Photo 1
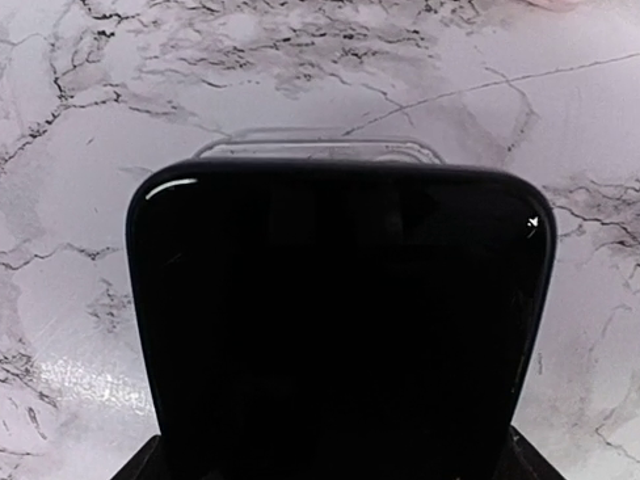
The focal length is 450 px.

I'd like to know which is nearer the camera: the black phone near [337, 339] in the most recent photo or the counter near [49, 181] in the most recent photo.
The closer one is the black phone.
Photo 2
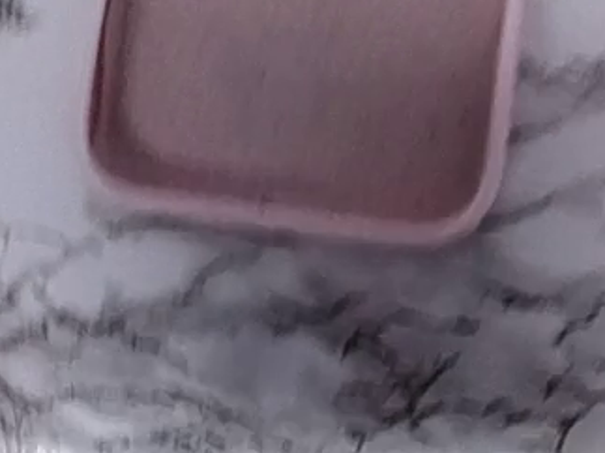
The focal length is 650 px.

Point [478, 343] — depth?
117 mm or so.
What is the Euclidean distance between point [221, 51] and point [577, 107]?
Looks like 68 mm.
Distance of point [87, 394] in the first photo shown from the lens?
I'd estimate 128 mm.
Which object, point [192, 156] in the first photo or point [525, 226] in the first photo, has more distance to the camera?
It would be point [192, 156] in the first photo.
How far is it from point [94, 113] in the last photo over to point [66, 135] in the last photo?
roughly 8 mm
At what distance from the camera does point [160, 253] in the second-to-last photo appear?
75 mm from the camera.
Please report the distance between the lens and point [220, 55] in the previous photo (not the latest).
The camera is 130 mm from point [220, 55] in the previous photo (not the latest).
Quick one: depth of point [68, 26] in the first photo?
About 127 mm from the camera.
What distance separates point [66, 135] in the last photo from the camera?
Looks like 123 mm.
